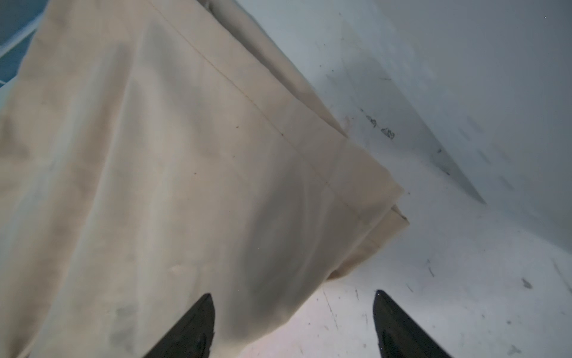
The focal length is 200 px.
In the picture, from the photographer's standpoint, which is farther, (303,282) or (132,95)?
(132,95)

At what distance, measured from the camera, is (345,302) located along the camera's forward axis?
12.5cm

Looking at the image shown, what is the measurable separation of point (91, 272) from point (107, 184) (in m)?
0.062

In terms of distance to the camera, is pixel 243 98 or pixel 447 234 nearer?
pixel 447 234

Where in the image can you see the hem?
[356, 186]

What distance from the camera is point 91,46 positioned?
171mm

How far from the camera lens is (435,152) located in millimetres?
120

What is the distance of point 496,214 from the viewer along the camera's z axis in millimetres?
109

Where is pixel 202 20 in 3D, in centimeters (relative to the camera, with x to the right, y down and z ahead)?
(-6.7, -11.8, 15.4)

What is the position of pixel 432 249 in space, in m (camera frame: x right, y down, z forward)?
(0.082, 0.035, 0.116)

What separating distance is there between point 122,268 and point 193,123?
113mm

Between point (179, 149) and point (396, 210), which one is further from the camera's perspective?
point (179, 149)

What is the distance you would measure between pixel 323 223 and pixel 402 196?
0.050 meters

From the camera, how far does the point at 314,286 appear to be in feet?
0.415

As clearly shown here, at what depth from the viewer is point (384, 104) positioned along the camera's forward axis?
0.130 metres

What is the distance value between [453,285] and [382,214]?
0.051 metres

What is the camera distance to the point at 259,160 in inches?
5.53

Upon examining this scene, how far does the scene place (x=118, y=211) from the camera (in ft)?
0.488
